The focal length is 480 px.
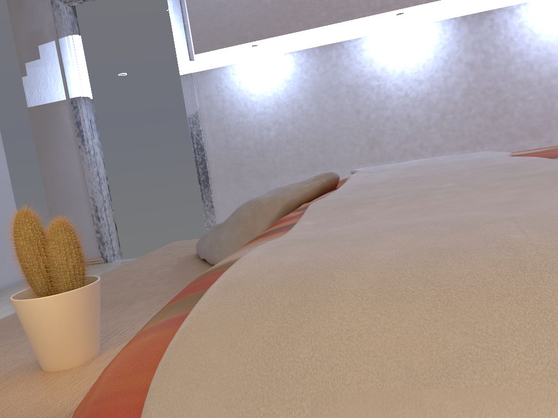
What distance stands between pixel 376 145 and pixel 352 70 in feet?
1.71

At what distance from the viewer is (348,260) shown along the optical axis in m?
0.40

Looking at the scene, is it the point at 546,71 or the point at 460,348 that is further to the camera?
the point at 546,71

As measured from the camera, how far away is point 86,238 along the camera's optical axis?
3.86 meters

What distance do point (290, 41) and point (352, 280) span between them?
3107 mm

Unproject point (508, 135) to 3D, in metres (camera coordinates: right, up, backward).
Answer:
(1.44, 0.46, -3.04)

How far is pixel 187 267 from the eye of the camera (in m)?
1.53

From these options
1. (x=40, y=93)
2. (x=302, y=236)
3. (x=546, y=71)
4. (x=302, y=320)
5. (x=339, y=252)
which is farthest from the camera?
(x=40, y=93)

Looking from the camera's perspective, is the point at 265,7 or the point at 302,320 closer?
the point at 302,320

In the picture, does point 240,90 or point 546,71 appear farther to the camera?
point 240,90

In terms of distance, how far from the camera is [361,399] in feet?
0.95

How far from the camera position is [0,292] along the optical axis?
3286mm

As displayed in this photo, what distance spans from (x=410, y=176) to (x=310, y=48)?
230 centimetres

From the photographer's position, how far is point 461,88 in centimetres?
306

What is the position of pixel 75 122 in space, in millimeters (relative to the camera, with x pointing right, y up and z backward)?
(-1572, 671, -3732)

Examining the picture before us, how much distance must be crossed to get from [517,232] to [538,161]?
0.73 m

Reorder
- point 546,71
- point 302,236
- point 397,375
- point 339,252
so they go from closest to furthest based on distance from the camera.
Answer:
point 397,375, point 339,252, point 302,236, point 546,71

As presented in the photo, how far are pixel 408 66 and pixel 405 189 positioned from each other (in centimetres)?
251

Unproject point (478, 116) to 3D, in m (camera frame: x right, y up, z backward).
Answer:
(1.27, 0.59, -3.06)

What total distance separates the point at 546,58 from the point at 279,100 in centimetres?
168

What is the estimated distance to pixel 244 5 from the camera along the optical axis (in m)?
3.10

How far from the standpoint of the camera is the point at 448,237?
1.35ft

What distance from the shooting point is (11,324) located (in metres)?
1.16
